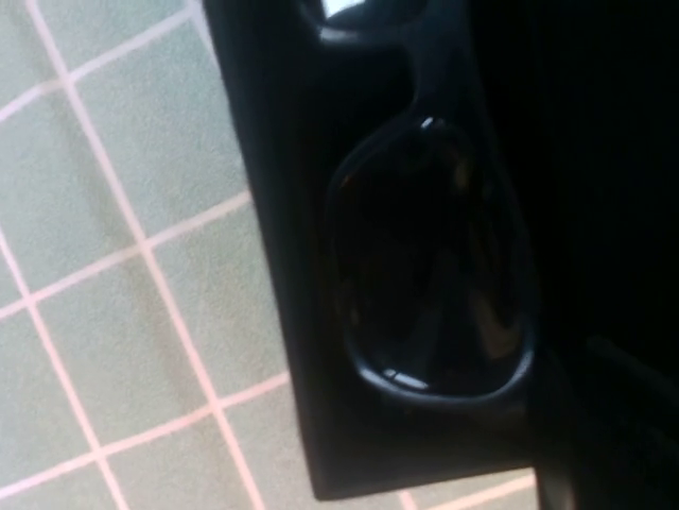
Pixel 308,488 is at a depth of 17.2 centimeters.
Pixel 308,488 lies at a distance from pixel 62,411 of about 7.3 centimeters.
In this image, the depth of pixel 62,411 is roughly 18.2 centimeters.
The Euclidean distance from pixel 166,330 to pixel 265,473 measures 4.7 centimeters.
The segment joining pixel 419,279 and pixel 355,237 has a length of 1.5 centimeters.
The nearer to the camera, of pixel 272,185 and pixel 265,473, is pixel 272,185.
